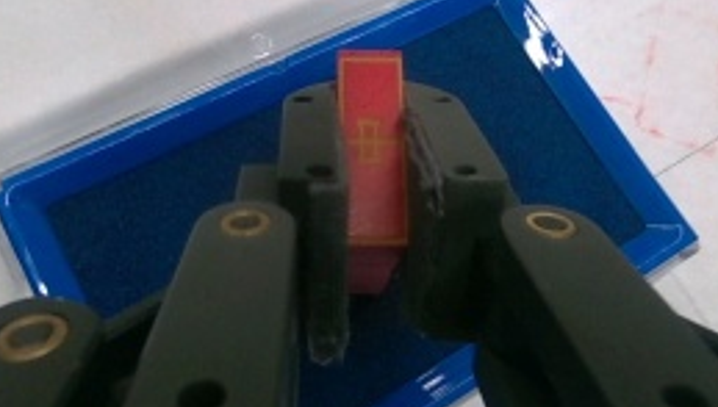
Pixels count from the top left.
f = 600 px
Judging by eye, the surface at column 84, row 89 is 14 cm from the camera.
Seen from the camera, of the open blue case near column 569, row 159 and the small red block near column 372, row 159 the further one is the open blue case.
The distance between the lens and the surface at column 480, row 264 is 9 cm.
In camera coordinates, the surface at column 81, row 112 has a depth of 14 cm.
Looking through the camera, the surface at column 115, row 29 is about 15 cm away.
